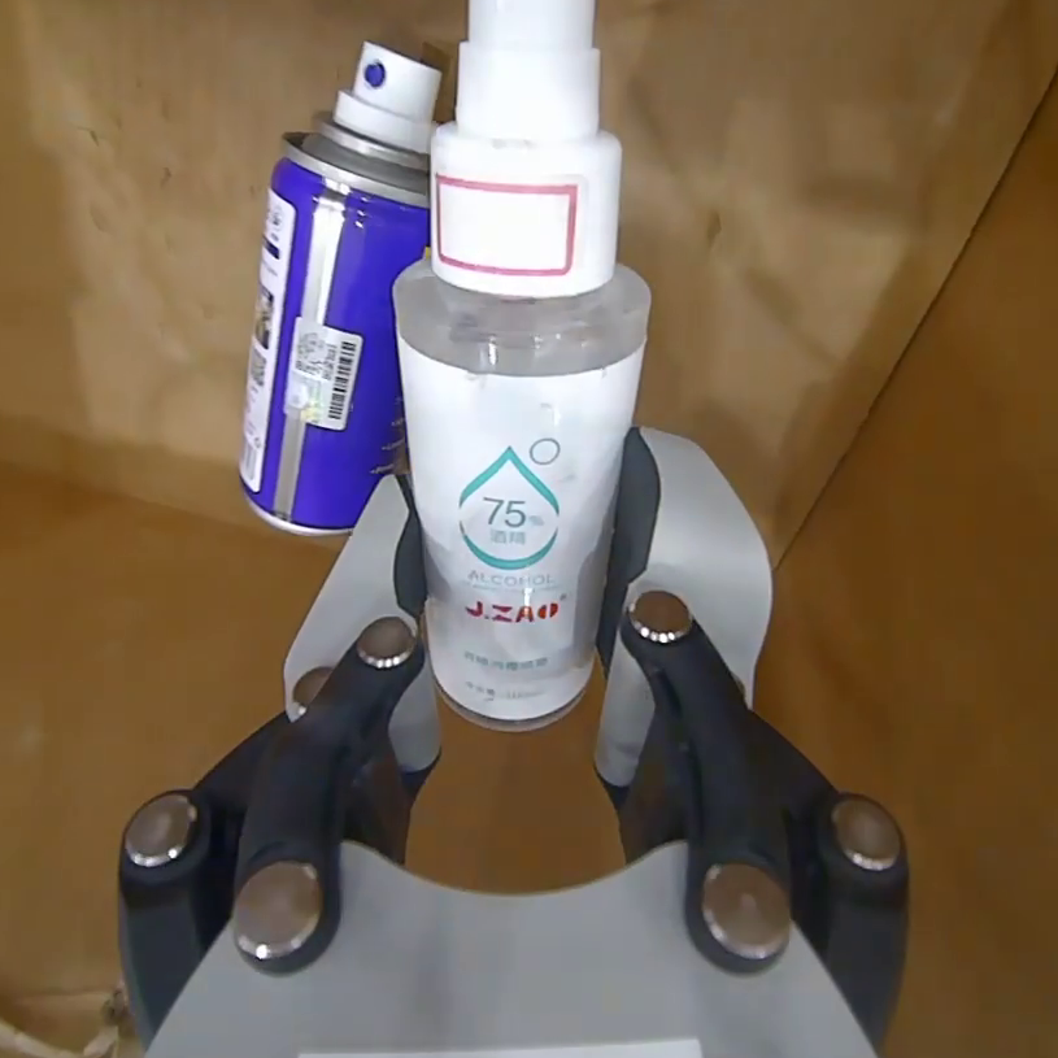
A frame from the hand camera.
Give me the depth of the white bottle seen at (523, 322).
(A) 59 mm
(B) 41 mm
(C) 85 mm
(C) 85 mm
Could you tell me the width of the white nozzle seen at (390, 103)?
18 mm
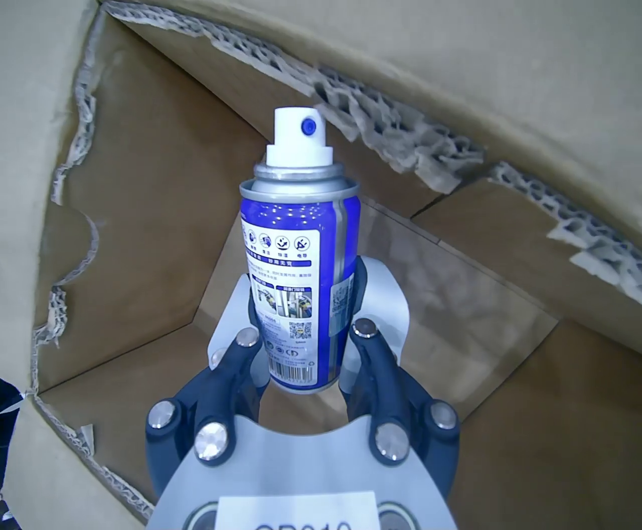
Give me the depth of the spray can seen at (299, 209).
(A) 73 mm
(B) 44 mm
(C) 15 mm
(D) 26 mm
(A) 73 mm
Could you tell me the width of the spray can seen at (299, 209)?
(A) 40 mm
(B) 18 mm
(A) 40 mm
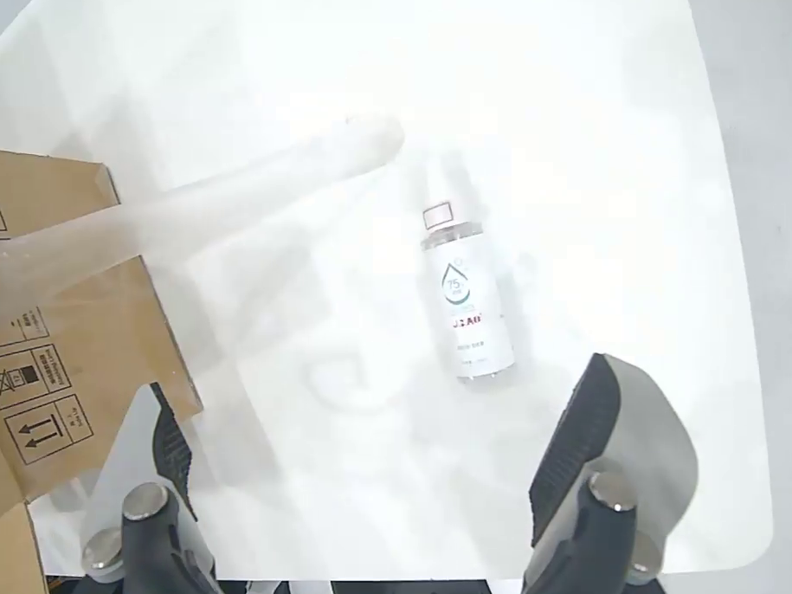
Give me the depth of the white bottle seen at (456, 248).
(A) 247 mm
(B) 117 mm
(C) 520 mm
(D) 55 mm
(A) 247 mm
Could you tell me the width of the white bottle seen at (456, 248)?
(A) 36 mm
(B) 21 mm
(A) 36 mm
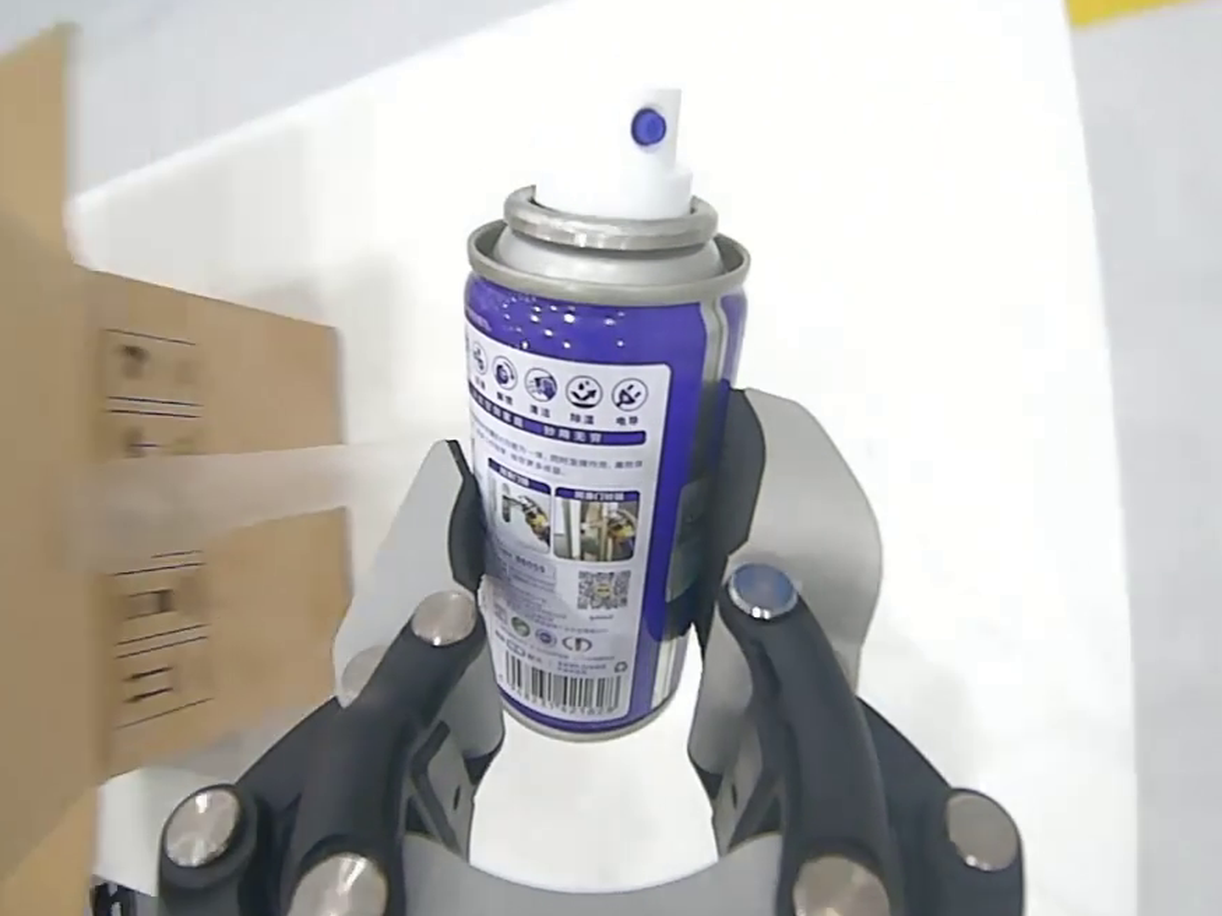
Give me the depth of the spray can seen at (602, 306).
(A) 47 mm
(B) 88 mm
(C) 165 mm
(B) 88 mm
